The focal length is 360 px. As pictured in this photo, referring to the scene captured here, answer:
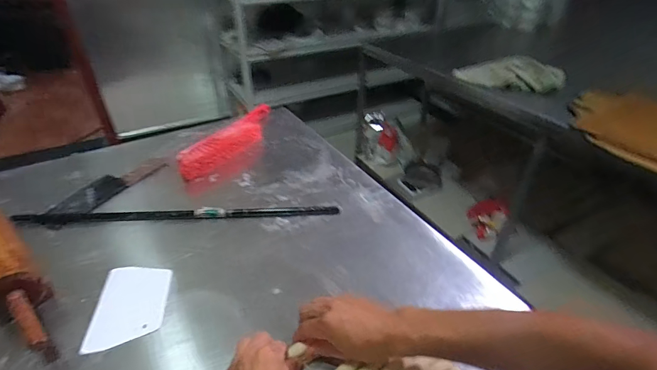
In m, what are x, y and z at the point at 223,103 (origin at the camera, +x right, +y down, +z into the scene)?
(-0.822, -0.639, 2.812)

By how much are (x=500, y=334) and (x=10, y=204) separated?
974 mm

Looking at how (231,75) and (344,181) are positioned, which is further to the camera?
(231,75)

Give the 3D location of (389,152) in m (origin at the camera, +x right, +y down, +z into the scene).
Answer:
(0.337, -0.180, 1.991)

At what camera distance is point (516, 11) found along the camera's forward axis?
6.637 feet

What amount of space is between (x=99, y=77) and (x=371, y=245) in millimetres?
2456

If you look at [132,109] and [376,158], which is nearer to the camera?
[376,158]

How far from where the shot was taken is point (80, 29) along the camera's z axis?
85.93 inches

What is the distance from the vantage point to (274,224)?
0.72 metres

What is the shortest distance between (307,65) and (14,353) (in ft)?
7.29

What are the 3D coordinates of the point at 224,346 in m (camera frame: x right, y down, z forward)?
(-0.152, 0.235, 0.522)

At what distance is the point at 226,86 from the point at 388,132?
1401mm

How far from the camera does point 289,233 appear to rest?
0.70m

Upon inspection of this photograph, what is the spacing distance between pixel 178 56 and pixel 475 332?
2688mm

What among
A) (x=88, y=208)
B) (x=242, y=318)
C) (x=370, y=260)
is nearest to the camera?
(x=242, y=318)

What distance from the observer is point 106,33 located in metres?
2.25

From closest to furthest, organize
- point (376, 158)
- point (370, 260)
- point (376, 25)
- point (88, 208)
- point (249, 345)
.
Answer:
1. point (249, 345)
2. point (370, 260)
3. point (88, 208)
4. point (376, 158)
5. point (376, 25)

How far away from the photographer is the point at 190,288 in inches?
23.32

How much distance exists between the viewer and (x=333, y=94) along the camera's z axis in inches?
93.65

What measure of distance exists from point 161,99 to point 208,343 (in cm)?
249.6

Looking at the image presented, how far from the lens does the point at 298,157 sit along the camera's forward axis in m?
0.93

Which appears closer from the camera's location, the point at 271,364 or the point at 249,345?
the point at 271,364

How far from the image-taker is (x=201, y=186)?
84.5cm
